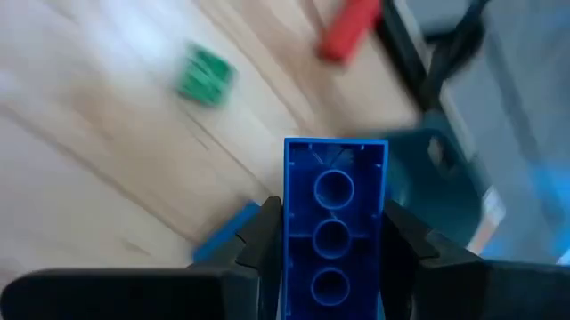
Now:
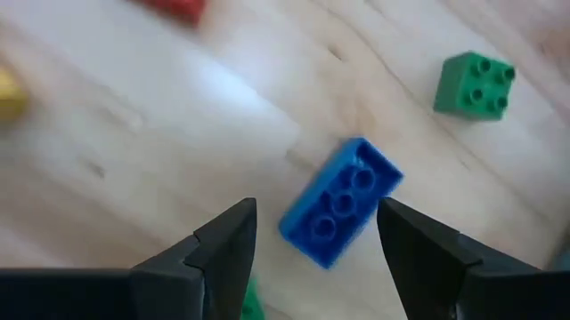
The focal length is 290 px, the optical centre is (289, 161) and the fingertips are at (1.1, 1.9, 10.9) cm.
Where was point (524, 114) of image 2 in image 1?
[258, 108]
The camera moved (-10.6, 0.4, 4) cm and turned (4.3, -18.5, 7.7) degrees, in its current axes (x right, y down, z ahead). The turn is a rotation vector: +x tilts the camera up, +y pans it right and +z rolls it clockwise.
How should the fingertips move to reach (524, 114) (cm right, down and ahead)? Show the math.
In image 1: (258, 108)
Lens distortion: small
Corrected for the turn = (258, 108) rotated by (-4.3, 18.5, -7.7) degrees = (347, 128)
Shift in x = 347 - 524 = -177 px
Pixels from centre = 347 - 289 = 58 px
Depth = (focal length × move right - pixels from centre × move ahead) / shift = (290 × (-10.6) - 58 × 4) / (-177) = (-3074 - 232) / (-177) = -3306 / (-177) = 18.7 cm
Right of the camera ≈ 15.4 cm
Down from the camera ≈ -3.1 cm
Offset = (right, down, depth) - fingertips = (15.4, -3.1, 18.7) - (1.1, 1.9, 10.9) = (14.3, -5.0, 7.8) cm
Would the fingertips close on that exact spot? no
